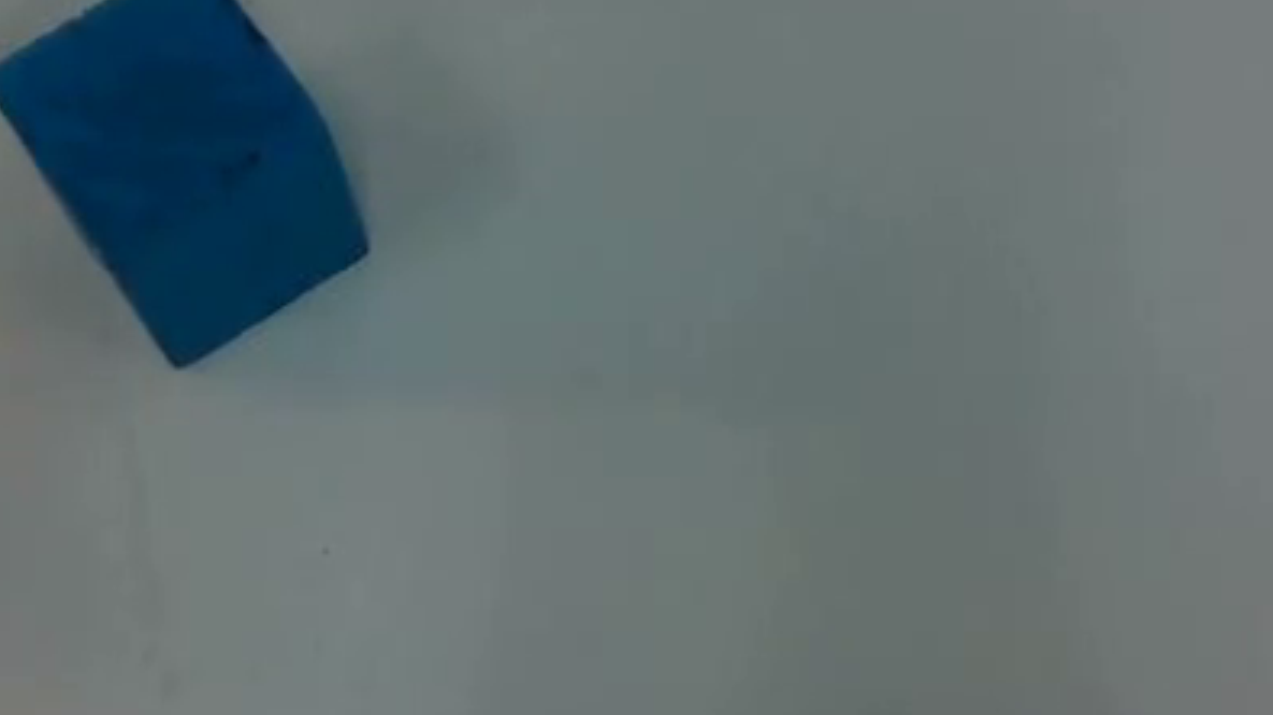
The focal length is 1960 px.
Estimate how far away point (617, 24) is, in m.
0.44
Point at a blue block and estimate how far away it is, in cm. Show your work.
Location: (156, 107)
Edge pixels: (93, 11), (286, 301)
Size in pixels = √((286 − 93)² + (301 − 11)²) = 348 px
True size ≈ 6.7 cm
Distance from the camera = focal length × true size ÷ size in pixels = 1960 × 6.7 ÷ 348 = 37.7 cm
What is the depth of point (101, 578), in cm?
39.6
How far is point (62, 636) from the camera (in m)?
0.39
